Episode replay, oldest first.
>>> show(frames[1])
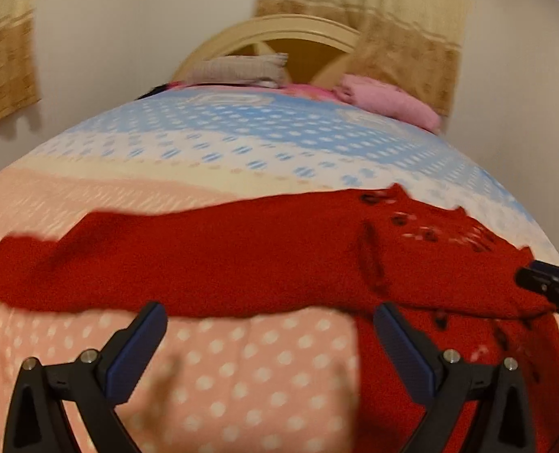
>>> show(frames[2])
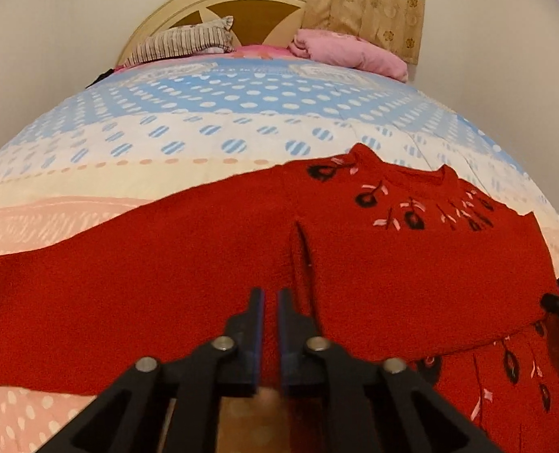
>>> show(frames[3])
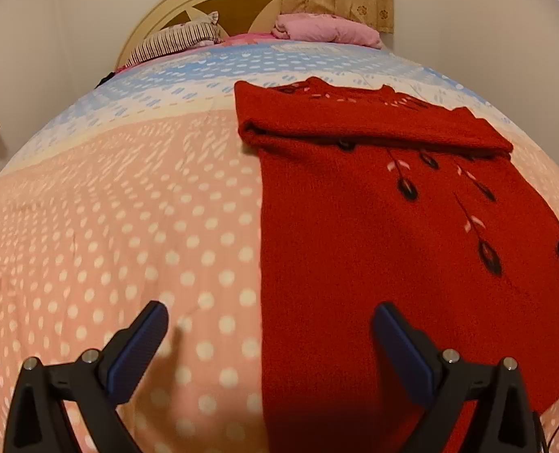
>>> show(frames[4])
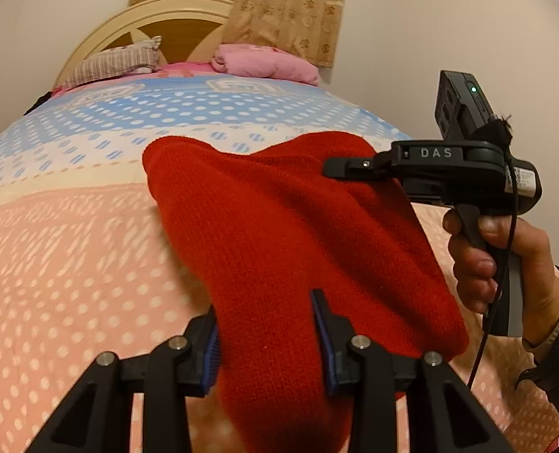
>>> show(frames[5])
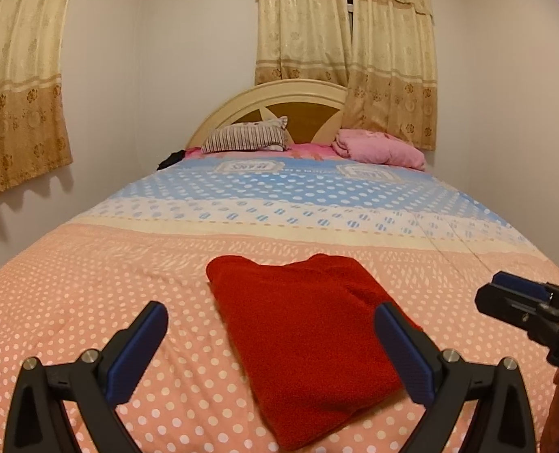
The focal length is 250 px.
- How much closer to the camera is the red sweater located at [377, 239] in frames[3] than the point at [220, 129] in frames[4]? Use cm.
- 30.1 centimetres
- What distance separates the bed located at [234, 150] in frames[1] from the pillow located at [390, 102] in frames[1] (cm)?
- 105.1 centimetres
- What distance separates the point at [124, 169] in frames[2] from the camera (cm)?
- 23.1 centimetres
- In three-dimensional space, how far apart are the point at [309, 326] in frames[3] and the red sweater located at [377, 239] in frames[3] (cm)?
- 6.9 centimetres
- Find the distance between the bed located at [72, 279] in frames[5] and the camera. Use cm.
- 33.5 centimetres
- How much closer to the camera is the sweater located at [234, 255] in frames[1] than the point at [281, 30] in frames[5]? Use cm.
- 128.3 centimetres
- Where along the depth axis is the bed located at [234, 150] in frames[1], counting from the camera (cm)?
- 41.3 centimetres
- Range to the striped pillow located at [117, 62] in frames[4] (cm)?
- 94.7 centimetres
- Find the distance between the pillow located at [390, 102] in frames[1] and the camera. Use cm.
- 106.9 centimetres
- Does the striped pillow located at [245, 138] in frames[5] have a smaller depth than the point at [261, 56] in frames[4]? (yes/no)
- no
